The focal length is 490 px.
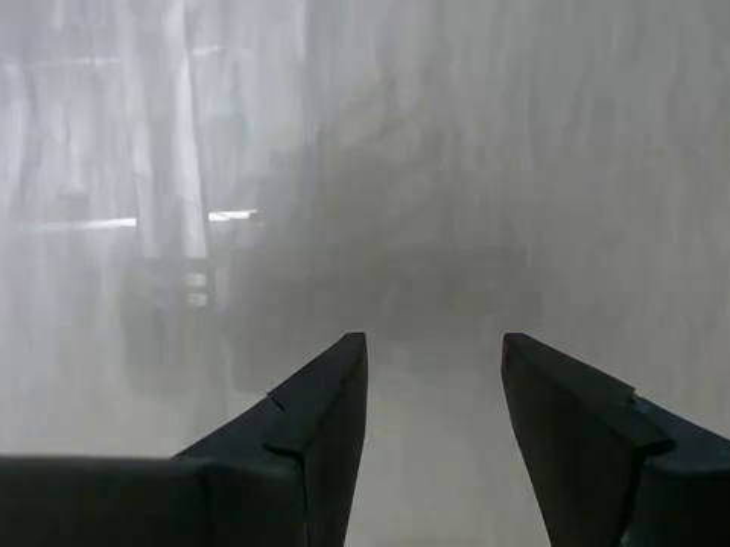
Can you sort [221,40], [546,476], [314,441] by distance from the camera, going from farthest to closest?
[221,40] > [546,476] > [314,441]

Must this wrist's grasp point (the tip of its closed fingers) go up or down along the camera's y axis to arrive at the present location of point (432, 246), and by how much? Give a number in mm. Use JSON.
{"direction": "up", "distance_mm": 27}

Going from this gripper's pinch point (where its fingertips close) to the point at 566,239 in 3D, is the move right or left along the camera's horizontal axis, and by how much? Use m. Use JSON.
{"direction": "right", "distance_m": 0.038}

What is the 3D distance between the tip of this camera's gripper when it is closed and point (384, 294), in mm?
26

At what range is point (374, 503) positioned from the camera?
134 mm

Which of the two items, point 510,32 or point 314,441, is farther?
point 510,32

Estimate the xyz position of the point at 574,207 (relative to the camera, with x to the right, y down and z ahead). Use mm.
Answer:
(56, -18, 128)

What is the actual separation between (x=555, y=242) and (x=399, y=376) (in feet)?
0.180

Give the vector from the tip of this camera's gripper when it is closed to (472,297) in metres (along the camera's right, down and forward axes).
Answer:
(0.012, -0.014, 0.020)

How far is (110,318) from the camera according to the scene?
121 mm

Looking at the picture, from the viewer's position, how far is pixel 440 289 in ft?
0.419

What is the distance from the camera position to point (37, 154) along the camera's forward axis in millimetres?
114

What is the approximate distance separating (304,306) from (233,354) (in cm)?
2.2

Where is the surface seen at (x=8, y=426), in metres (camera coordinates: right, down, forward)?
(-0.086, 0.037, 0.122)

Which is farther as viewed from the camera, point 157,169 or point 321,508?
point 157,169

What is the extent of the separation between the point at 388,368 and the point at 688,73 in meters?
0.112

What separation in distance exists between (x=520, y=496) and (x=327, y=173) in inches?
4.12

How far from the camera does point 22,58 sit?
112 mm

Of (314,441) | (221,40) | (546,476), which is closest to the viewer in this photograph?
(314,441)

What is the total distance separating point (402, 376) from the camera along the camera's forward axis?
0.130m

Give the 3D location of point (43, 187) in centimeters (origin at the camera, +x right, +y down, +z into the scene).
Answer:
(-7.3, -2.0, 11.5)

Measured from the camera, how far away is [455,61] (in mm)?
120

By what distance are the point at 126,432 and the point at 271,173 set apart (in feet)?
0.241

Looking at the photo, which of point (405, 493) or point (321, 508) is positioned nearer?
point (321, 508)

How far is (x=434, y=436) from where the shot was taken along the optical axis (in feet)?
0.436

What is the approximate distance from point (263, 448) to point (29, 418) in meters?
0.093

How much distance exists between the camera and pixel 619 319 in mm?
134
